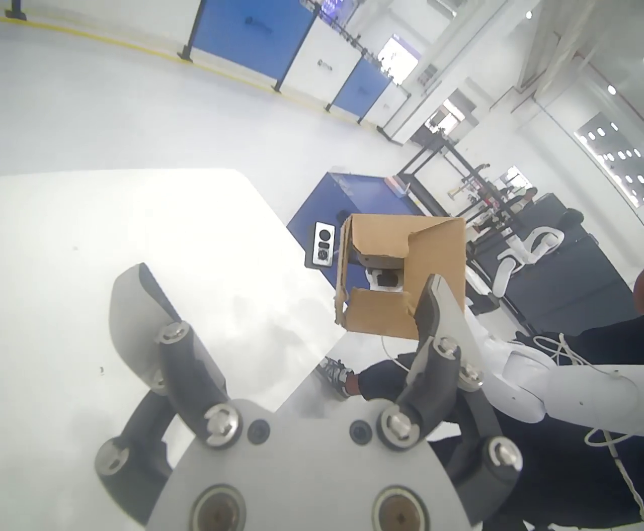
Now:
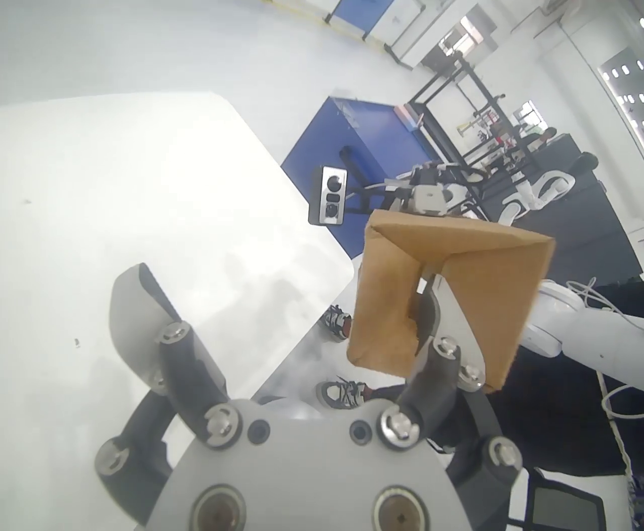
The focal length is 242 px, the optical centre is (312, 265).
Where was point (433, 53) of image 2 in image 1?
[421, 131]
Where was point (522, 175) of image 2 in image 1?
[511, 231]
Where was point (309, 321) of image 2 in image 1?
[308, 367]
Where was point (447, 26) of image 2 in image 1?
[431, 108]
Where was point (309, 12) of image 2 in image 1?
[311, 102]
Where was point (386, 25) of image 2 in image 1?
[378, 111]
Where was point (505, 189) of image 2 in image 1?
[496, 244]
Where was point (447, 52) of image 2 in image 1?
[432, 130]
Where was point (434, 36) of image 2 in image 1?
[420, 117]
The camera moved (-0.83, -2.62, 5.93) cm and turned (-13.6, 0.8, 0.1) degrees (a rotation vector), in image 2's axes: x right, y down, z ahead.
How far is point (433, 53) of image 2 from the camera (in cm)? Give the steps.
Same point in image 1: (421, 131)
Lens distortion: too large to triangulate
Depth by eye ≈ 509.5 cm
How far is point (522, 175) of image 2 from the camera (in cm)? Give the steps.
Same point in image 1: (511, 231)
Lens distortion: too large to triangulate
Depth by eye ≈ 241.7 cm
